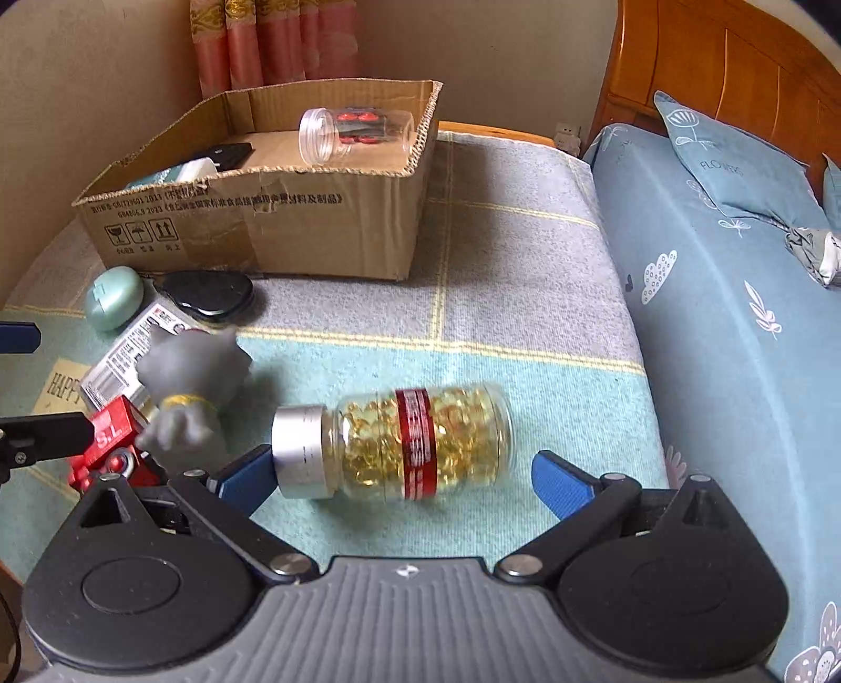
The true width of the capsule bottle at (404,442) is 4.4 cm.
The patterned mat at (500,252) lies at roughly 27.0 cm from the camera.
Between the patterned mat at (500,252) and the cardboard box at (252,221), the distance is 17.0 cm.
